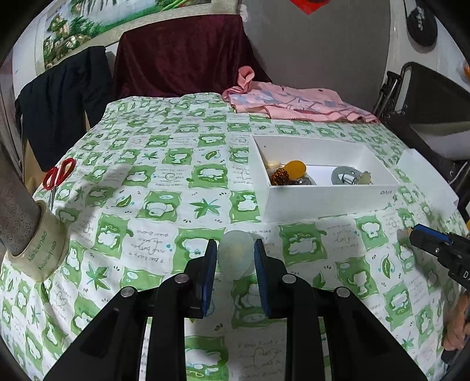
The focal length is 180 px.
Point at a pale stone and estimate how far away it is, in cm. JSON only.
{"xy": [235, 254], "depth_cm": 12.9}
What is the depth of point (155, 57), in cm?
39.5
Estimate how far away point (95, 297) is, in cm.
10.3
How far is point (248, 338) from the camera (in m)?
0.099
